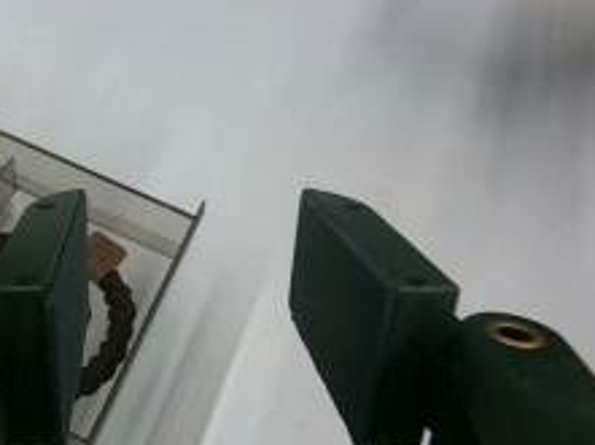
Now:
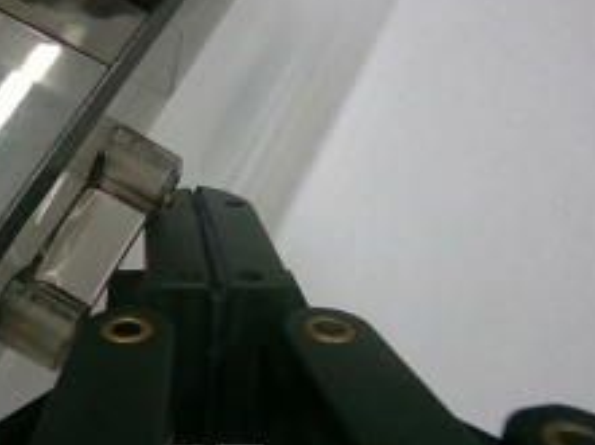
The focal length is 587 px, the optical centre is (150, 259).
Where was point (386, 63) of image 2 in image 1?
[223, 350]
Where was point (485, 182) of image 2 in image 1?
[293, 439]
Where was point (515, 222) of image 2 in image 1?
out of view
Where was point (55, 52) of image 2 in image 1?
out of view
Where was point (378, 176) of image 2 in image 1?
[217, 442]
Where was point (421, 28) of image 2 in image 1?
[248, 319]
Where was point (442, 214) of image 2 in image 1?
out of view
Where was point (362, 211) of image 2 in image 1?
out of view
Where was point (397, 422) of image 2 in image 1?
on the gripper
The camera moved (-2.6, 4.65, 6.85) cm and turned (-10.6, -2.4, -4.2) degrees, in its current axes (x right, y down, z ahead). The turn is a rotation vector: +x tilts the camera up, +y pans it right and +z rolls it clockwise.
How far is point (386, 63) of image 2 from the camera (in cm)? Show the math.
Match in image 1: (223, 350)
Lens distortion: small
Without the rotation = (223, 350) rotated by (10.6, 2.4, 4.2) degrees = (244, 247)
Parallax in y = 247 - 63 = 184 px
Pixels from centre = 247 - 259 = -12 px
Depth = (focal length * move down - pixels from centre * move ahead) / parallax = (587 * 4.65 - (-12) * 6.85) / 184 = (2729.55 - (-82.2)) / 184 = 2811.75 / 184 = 15.3 cm
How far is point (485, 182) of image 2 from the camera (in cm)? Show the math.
Match in image 1: (293, 439)
Lens distortion: small
Without the rotation = (293, 439) rotated by (10.6, 2.4, 4.2) degrees = (304, 337)
Parallax in x = 304 - 485 = -181 px
Pixels from centre = 304 - 150 = 154 px
Depth = (focal length * move right - pixels from centre * move ahead) / parallax = (587 * (-2.6) - 154 * 6.85) / (-181) = (-1526.2 - 1054.9) / (-181) = -2581.1 / (-181) = 14.3 cm
